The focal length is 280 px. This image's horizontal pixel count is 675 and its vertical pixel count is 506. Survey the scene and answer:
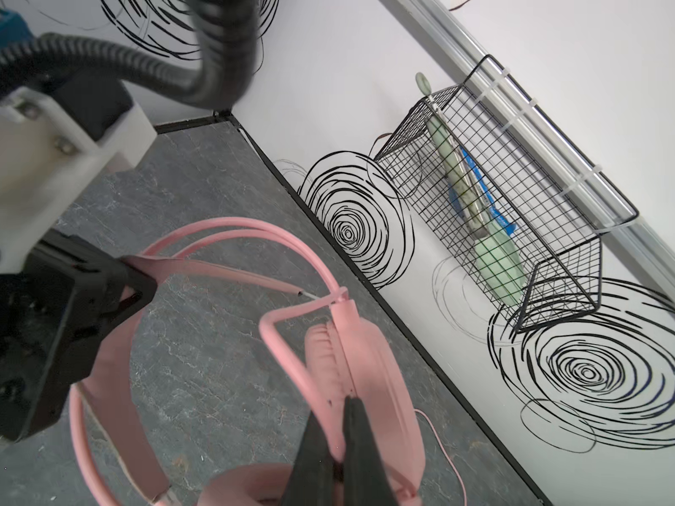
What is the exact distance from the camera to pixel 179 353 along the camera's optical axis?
0.414m

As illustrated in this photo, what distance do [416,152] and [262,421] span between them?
491mm

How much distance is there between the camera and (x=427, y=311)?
640 mm

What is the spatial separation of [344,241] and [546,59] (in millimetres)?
468

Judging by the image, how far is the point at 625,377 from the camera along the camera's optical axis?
0.461 metres

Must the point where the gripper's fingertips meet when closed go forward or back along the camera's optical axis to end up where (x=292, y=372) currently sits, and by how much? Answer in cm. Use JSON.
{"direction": "back", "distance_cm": 2.0}

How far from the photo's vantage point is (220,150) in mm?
627

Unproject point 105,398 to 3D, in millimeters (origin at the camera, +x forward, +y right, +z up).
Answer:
(168, -139, -82)

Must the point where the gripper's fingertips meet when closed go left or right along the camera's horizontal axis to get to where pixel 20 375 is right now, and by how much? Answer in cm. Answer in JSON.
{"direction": "left", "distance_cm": 12.1}

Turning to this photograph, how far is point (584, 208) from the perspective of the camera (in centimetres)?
37.0

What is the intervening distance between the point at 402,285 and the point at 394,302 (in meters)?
0.056

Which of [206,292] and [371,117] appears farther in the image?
[371,117]

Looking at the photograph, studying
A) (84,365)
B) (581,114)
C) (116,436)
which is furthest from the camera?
(581,114)

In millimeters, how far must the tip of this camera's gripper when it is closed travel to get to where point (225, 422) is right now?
389

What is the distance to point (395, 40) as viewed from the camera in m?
0.457

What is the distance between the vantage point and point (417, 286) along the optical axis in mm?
632

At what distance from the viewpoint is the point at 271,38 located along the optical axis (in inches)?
23.34

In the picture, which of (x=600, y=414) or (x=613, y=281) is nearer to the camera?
(x=613, y=281)

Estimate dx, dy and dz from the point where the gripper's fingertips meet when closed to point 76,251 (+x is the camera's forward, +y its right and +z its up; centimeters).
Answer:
(2.9, -11.3, 5.1)

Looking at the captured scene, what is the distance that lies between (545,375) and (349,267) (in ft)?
1.421

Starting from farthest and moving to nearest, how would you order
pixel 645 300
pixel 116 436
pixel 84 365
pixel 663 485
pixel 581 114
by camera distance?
pixel 663 485, pixel 645 300, pixel 581 114, pixel 116 436, pixel 84 365

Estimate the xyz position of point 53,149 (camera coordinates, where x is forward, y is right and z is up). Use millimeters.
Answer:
(117, -119, 41)

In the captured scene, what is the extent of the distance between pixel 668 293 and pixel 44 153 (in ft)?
1.944

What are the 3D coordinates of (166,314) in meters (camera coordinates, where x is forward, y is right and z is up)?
(0.429, -0.260, -0.088)

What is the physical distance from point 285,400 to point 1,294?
0.408 m

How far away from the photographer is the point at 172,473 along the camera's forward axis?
0.352 m

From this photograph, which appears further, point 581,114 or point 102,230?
point 102,230
